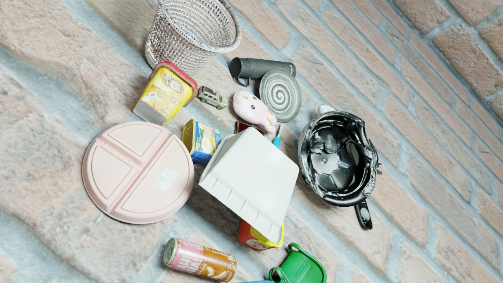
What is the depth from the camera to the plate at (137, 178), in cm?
75.1
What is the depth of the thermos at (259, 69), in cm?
118.1
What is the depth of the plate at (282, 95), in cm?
116.7
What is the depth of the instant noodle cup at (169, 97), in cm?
85.4
